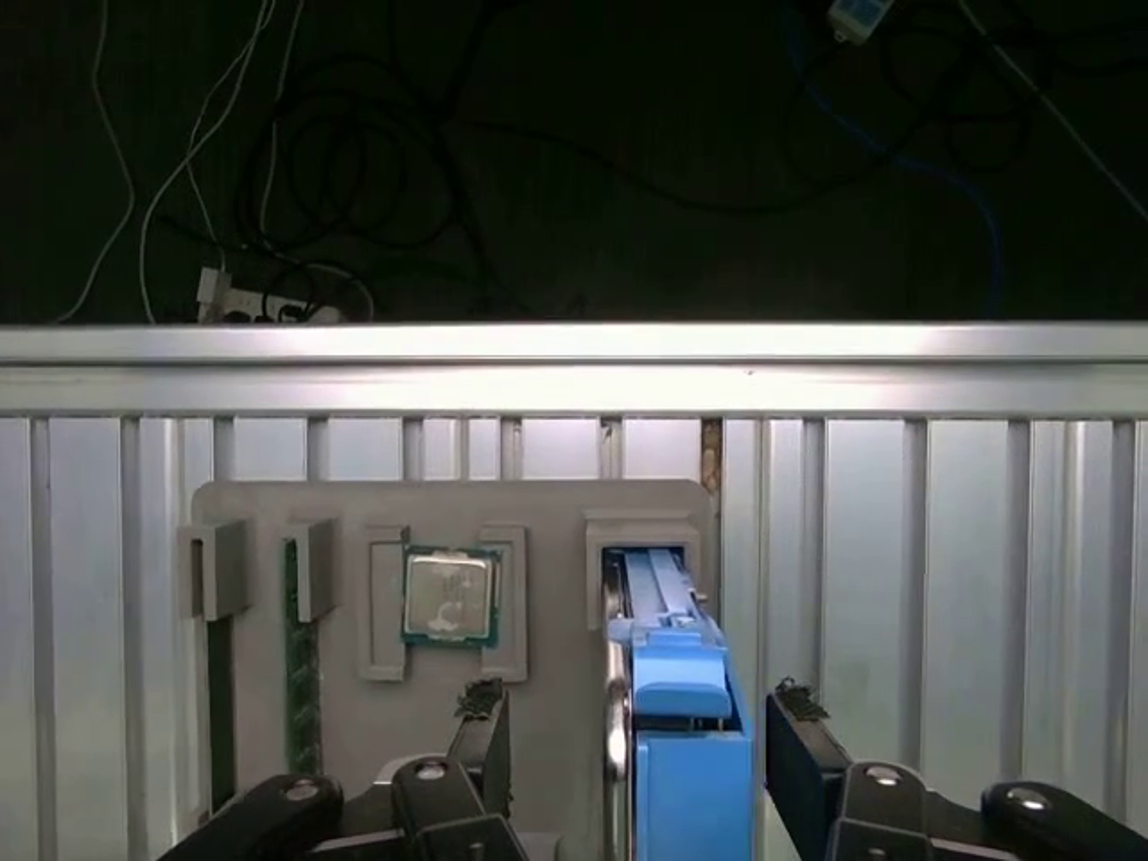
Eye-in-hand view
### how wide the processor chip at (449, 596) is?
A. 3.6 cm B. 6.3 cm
A

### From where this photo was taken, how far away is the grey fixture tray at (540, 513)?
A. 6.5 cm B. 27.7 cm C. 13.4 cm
B

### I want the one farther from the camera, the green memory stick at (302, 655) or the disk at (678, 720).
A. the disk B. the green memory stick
B

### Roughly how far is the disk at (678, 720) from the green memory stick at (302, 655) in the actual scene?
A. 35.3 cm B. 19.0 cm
B

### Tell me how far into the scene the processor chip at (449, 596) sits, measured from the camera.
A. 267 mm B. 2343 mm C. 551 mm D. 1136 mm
A

